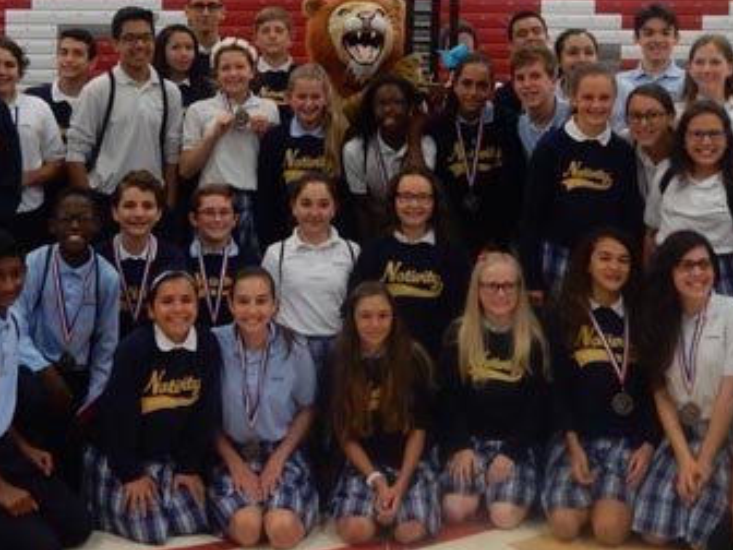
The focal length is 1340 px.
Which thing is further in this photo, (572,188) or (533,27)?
(533,27)

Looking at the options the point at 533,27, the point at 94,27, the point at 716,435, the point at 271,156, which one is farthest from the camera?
the point at 94,27

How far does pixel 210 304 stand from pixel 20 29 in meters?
10.2

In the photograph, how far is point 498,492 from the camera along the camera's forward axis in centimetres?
409

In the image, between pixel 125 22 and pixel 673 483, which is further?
pixel 125 22

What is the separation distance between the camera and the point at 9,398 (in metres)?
3.84

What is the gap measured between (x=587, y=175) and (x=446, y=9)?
30.5ft

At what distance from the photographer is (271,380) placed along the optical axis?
13.2ft

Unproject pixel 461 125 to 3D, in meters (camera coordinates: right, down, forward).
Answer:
(0.33, -0.51, 4.66)

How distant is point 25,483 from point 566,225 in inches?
73.9

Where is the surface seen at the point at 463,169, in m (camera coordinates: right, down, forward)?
(0.33, -0.36, 4.66)

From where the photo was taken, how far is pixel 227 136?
187 inches

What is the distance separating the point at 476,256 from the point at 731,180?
0.97 meters

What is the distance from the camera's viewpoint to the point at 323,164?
4.63 metres

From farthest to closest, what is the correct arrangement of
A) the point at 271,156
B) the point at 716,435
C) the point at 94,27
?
the point at 94,27, the point at 271,156, the point at 716,435

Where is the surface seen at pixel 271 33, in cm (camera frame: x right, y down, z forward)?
(-37, -93, 523)

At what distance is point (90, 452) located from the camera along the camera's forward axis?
13.3 feet

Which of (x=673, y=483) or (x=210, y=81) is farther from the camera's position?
(x=210, y=81)

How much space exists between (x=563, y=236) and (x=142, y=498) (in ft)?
5.21

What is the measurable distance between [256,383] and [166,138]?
1.21 meters

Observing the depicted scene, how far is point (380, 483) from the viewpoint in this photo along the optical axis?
12.9 ft

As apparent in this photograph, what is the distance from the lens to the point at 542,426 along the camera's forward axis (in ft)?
13.7

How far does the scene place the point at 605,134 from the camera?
435 centimetres
